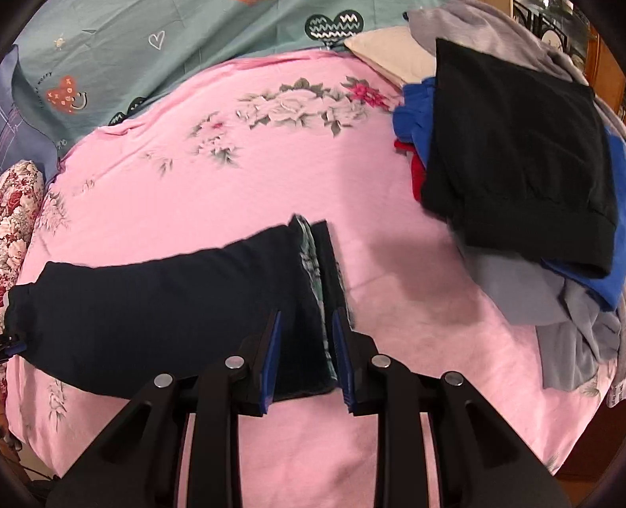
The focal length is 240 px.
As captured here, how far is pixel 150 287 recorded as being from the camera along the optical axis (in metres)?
0.183

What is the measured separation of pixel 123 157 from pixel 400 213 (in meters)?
0.491

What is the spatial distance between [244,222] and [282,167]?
0.082 m

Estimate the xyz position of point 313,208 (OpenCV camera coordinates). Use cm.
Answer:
(0.0, -4.3, 22.8)

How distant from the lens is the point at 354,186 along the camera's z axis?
9.37 inches

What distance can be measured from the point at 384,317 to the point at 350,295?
1.20 inches

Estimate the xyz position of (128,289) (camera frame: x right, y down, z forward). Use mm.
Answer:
(-177, 34, 183)

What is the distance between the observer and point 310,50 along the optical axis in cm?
41.0

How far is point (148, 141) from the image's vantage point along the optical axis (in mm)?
347

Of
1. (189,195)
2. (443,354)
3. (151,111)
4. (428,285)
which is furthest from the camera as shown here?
(151,111)

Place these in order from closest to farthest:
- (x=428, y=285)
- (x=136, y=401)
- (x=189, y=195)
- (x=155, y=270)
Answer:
(x=136, y=401), (x=428, y=285), (x=155, y=270), (x=189, y=195)

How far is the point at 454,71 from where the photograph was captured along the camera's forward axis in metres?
0.178

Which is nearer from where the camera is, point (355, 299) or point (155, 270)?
point (355, 299)

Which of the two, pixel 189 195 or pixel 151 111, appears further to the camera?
pixel 151 111

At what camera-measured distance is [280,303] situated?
0.157 metres

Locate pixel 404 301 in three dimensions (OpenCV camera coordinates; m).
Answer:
(0.067, 0.035, 0.168)

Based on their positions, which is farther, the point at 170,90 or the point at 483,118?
the point at 170,90

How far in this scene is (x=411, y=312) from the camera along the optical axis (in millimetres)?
163

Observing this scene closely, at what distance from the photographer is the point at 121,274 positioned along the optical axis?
195 millimetres

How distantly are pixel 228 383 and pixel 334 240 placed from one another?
0.156 m

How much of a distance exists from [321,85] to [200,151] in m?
0.239

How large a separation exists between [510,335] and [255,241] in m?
0.218

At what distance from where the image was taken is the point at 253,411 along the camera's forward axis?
0.063 metres
